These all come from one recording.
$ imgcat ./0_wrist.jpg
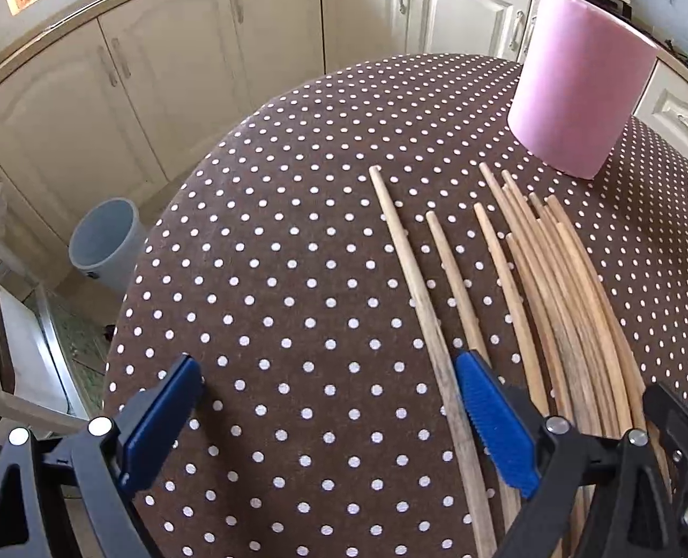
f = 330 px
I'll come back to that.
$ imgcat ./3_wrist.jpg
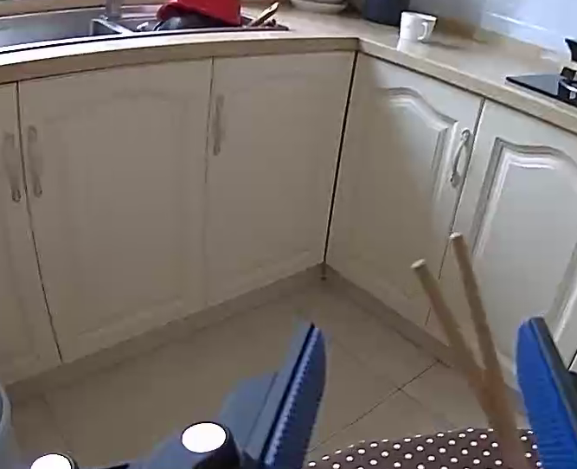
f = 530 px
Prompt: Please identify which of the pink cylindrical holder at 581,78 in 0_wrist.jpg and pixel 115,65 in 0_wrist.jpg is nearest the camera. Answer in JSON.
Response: {"result": "pink cylindrical holder at 581,78 in 0_wrist.jpg"}

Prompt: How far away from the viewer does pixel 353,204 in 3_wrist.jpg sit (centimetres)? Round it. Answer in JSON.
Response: {"result_cm": 150}

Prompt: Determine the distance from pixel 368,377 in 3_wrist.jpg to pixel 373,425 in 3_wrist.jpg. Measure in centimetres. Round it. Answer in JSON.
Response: {"result_cm": 17}

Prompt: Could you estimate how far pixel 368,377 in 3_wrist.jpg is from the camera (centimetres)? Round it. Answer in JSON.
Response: {"result_cm": 135}

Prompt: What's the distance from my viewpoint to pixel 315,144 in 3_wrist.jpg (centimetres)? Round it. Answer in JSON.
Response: {"result_cm": 140}

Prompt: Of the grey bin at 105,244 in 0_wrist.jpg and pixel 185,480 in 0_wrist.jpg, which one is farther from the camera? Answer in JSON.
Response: {"result": "grey bin at 105,244 in 0_wrist.jpg"}

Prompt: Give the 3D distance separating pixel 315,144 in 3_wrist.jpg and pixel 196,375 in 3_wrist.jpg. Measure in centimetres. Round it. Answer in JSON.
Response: {"result_cm": 67}

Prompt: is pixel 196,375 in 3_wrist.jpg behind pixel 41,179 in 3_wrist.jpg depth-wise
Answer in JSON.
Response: {"result": true}

